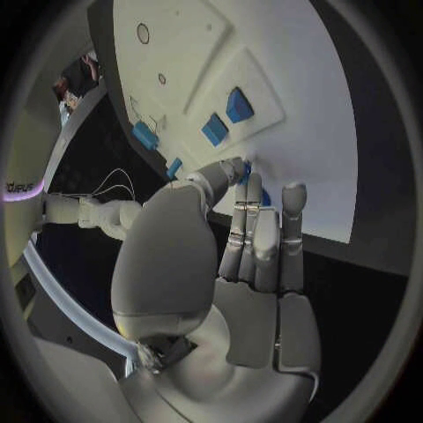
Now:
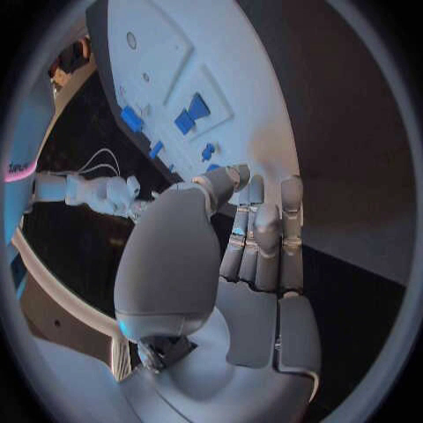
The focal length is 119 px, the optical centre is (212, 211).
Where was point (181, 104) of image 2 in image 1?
[210, 107]
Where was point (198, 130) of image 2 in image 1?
[232, 139]
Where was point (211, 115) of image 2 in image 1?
[254, 118]
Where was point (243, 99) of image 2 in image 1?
[301, 94]
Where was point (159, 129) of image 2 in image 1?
[177, 144]
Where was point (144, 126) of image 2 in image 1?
[158, 143]
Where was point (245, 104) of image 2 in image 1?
[303, 101]
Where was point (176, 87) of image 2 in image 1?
[203, 86]
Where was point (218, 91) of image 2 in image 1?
[267, 83]
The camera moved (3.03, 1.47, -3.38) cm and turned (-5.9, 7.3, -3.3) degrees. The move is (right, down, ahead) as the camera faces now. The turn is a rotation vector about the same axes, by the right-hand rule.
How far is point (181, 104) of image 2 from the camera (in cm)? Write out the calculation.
Match in image 1: (210, 107)
Lens distortion: too large to triangulate
Depth by eye ≈ 13.1 cm
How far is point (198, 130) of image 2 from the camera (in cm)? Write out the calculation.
Match in image 1: (232, 139)
Lens distortion: too large to triangulate
Depth by eye ≈ 14.9 cm
